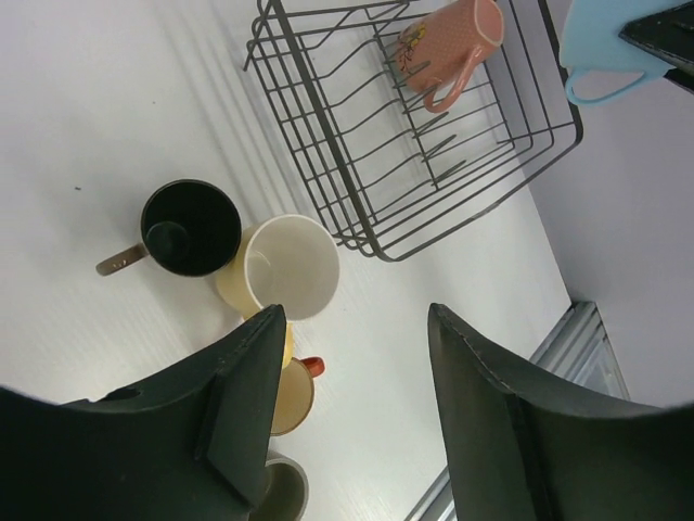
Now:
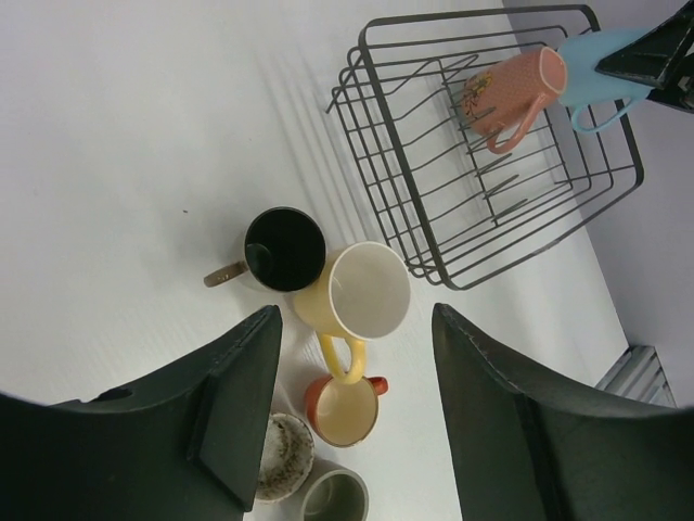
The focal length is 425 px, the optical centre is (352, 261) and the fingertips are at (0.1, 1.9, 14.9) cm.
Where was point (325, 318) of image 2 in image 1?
[245, 302]
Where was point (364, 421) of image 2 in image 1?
[300, 406]
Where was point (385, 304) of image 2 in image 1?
[314, 281]
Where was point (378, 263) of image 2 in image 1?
[304, 237]
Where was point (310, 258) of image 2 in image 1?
[226, 236]
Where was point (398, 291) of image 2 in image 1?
[326, 266]
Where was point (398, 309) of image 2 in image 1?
[328, 286]
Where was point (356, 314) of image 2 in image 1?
[285, 293]
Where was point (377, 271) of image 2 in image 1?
[304, 246]
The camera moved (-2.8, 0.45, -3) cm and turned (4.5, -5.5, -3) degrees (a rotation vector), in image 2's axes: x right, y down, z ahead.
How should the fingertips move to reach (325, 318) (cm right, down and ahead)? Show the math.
In image 1: (245, 302)
Lens distortion: small
With the camera's turn undone = (245, 302) rotated by (-4.5, 5.5, 3) degrees = (284, 330)
Parallax in x = 284 - 325 = -41 px
Pixels from centre = 284 - 352 = -68 px
Depth = (focal length × move right - pixels from centre × move ahead) / parallax = (425 × (-2.8) - (-68) × (-3)) / (-41) = (-1190 - 204) / (-41) = -1394 / (-41) = 34.0 cm
Right of the camera = (x - centre x) × depth / focal length = (325 - 352) × 34.0 / 425 = -2.2 cm
Down from the camera = (y - centre y) × depth / focal length = (318 - 261) × 34.0 / 425 = 4.6 cm
Offset = (right, down, depth) - fingertips = (-2.2, 4.6, 34.0) - (0.1, 1.9, 14.9) = (-2.3, 2.7, 19.1) cm
Between the fingers? no
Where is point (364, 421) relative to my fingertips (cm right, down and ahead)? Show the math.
In image 1: (300, 406)
Lens distortion: small
With the camera's turn undone = (300, 406) rotated by (-4.5, 5.5, 3) degrees = (332, 441)
Parallax in x = 332 - 364 = -32 px
Pixels from centre = 332 - 352 = -20 px
Depth = (focal length × move right - pixels from centre × move ahead) / parallax = (425 × (-2.8) - (-20) × (-3)) / (-32) = (-1190 - 60) / (-32) = -1250 / (-32) = 39.1 cm
Right of the camera = (x - centre x) × depth / focal length = (364 - 352) × 39.1 / 425 = 1.1 cm
Down from the camera = (y - centre y) × depth / focal length = (421 - 261) × 39.1 / 425 = 14.7 cm
Offset = (right, down, depth) - fingertips = (1.1, 14.7, 39.1) - (0.1, 1.9, 14.9) = (1.0, 12.8, 24.2) cm
Between the fingers? no
